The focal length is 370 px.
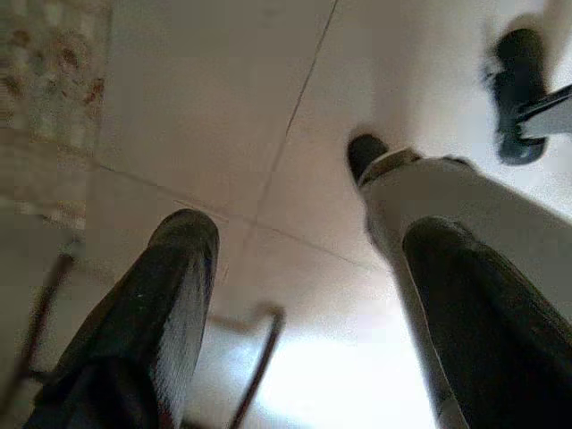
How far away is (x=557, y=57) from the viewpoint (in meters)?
0.53

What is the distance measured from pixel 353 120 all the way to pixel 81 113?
0.45 metres

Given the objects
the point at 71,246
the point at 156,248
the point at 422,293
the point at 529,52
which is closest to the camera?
the point at 156,248

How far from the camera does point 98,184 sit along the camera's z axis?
627 millimetres

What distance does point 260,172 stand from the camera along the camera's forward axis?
0.60 meters

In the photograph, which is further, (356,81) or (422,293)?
(356,81)

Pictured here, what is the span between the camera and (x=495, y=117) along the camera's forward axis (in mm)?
554

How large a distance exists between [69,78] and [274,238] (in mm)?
424

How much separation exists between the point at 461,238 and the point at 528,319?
0.03 metres

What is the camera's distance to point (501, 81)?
1.712ft

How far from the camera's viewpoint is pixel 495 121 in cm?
55.3

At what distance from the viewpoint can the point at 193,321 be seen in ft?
0.25

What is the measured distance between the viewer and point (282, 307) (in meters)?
0.68

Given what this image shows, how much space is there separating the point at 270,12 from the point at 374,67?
17.5 cm

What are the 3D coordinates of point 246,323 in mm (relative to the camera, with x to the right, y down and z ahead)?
(-83, 211, 691)

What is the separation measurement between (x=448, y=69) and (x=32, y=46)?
0.64m

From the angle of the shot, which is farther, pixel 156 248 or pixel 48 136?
pixel 48 136

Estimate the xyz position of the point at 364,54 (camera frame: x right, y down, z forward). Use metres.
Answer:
(0.113, -0.239, 0.536)

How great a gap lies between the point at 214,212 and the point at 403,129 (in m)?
0.34

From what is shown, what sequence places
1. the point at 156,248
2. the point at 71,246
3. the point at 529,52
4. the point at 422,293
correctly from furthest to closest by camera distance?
the point at 71,246
the point at 529,52
the point at 422,293
the point at 156,248

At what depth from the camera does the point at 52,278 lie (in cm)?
67.0

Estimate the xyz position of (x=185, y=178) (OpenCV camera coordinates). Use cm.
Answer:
(-17.7, -6.2, 61.2)

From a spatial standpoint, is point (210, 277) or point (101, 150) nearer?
point (210, 277)
